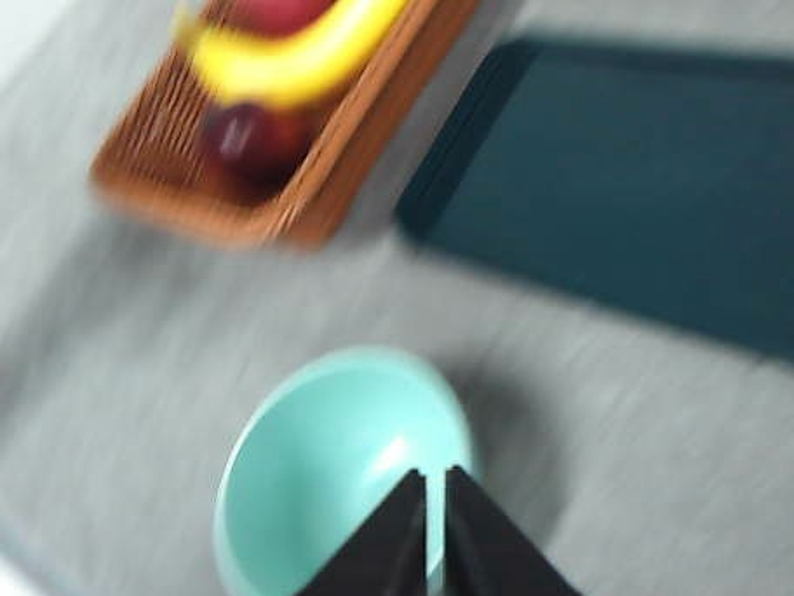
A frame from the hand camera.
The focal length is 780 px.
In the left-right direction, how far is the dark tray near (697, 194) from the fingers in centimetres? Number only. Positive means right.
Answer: 13
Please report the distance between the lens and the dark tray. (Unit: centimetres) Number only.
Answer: 38
